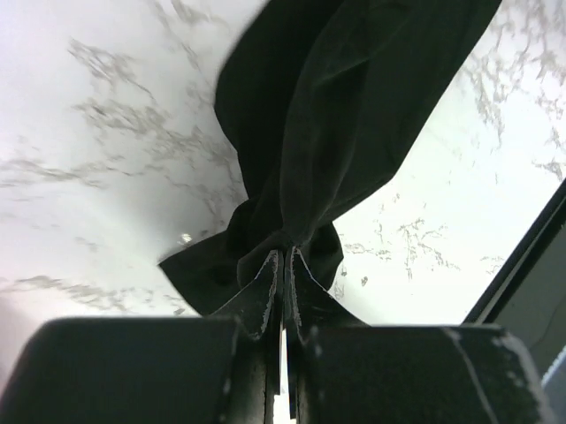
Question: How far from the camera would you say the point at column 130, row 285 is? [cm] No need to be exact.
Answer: 31 cm.

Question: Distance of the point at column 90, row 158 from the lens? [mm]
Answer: 293 mm.

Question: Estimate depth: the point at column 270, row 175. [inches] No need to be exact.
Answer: 12 in.

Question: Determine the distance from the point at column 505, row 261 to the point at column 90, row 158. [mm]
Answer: 453 mm.

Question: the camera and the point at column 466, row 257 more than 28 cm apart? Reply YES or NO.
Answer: YES.

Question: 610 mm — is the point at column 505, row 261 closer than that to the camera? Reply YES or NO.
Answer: YES.

